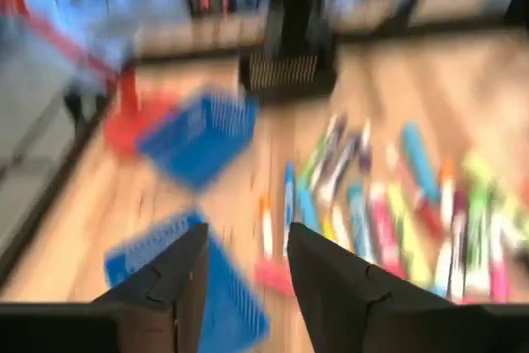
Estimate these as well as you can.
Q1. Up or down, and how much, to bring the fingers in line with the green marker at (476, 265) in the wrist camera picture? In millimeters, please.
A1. 117 millimeters down

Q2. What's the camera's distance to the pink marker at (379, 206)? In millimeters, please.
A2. 355 millimeters

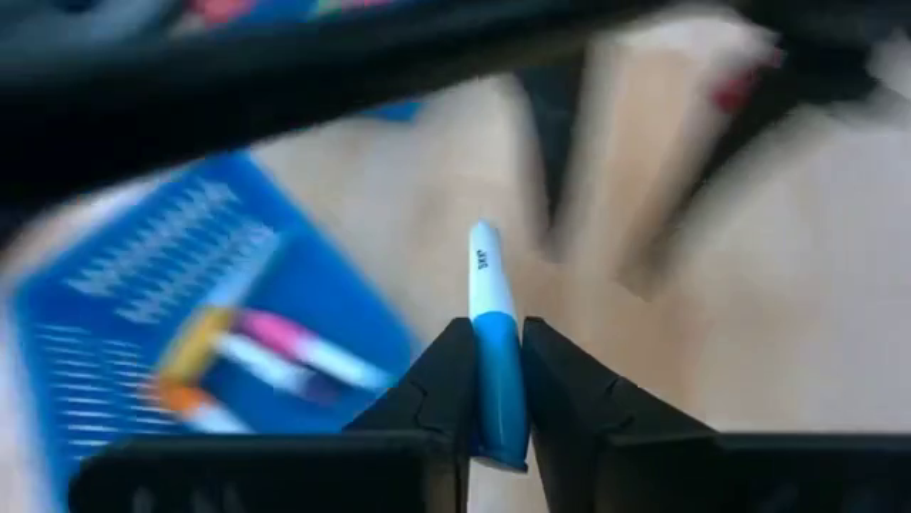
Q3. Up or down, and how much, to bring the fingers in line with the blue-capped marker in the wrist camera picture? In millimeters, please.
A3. 11 millimeters up

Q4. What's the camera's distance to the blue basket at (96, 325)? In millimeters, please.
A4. 203 millimeters

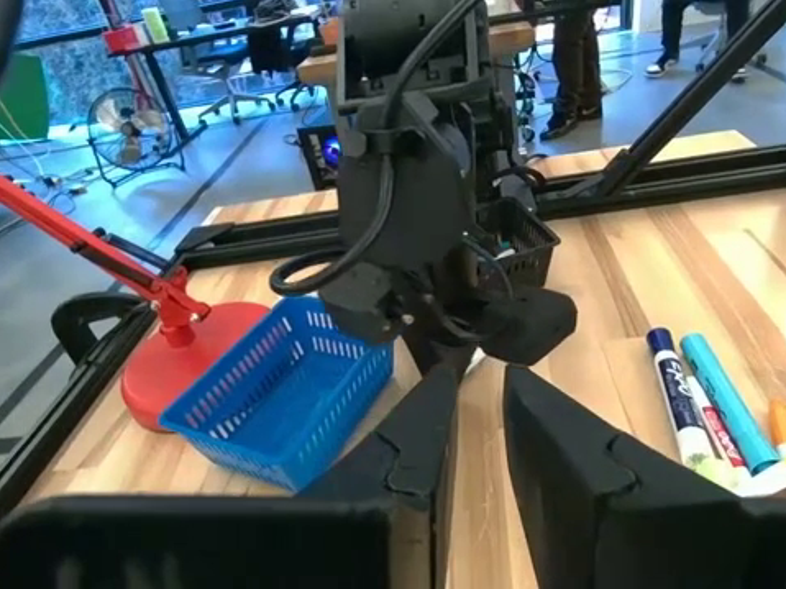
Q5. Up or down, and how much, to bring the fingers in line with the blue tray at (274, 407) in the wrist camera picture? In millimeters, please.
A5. 171 millimeters down

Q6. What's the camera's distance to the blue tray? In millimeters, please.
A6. 423 millimeters

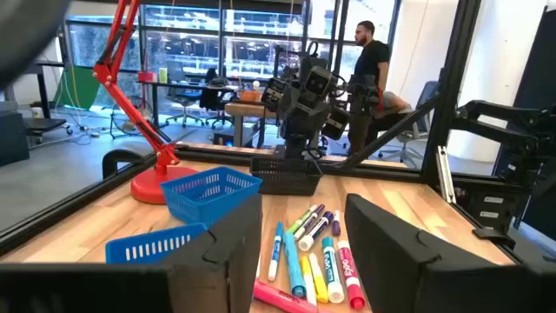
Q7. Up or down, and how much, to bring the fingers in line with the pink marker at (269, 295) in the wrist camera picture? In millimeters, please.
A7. 195 millimeters down

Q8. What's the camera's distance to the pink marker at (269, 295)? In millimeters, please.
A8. 315 millimeters

